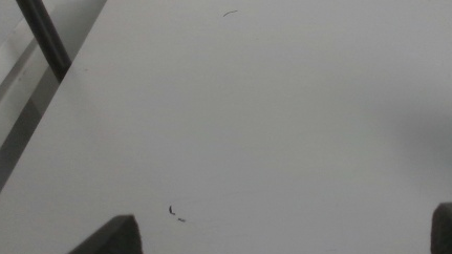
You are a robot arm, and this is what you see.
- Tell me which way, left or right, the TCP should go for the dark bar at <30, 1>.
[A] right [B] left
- [B]
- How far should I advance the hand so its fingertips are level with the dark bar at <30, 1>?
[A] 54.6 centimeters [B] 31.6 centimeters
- [B]
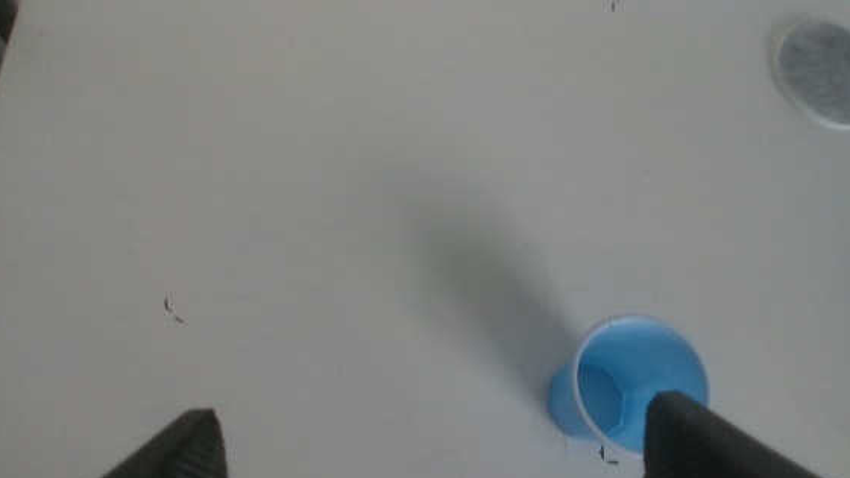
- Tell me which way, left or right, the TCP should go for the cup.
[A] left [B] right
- [B]
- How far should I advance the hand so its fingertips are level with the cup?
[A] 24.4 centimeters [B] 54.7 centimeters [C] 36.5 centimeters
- [A]
